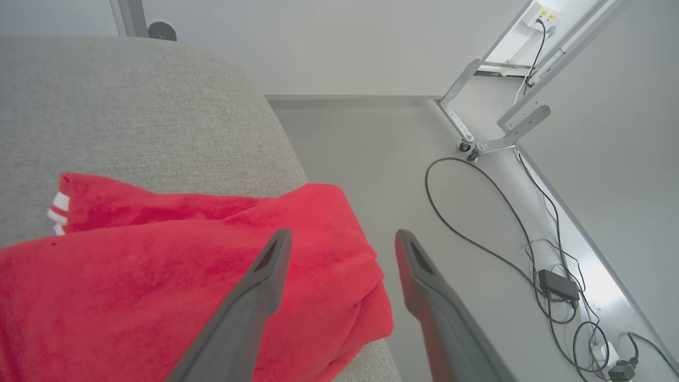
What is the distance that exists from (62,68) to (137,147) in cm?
12.2

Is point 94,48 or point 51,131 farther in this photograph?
point 94,48

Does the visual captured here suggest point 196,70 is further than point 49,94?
Yes

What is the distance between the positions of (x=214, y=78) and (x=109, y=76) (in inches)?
3.74

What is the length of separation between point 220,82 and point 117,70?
94 mm

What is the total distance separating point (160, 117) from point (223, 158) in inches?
2.62

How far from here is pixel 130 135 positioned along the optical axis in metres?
0.209

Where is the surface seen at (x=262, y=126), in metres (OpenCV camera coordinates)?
(-0.084, -0.070, 0.286)

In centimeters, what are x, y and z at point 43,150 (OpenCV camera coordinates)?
(-21.2, -2.9, 17.7)

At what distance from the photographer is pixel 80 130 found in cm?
19.7

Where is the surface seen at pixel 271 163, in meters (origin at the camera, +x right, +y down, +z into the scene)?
(-0.068, -0.027, 0.262)

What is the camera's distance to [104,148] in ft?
0.641

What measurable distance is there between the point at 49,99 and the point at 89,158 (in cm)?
7.6

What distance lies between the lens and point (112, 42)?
0.883 feet

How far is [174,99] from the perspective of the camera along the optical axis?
0.820ft

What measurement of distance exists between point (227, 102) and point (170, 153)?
0.094 meters

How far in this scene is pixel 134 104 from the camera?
0.229 m

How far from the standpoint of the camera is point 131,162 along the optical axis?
0.642 ft

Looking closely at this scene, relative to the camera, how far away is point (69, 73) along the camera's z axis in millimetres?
225

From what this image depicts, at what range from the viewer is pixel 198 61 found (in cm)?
29.8

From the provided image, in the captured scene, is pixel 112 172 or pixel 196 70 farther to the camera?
pixel 196 70
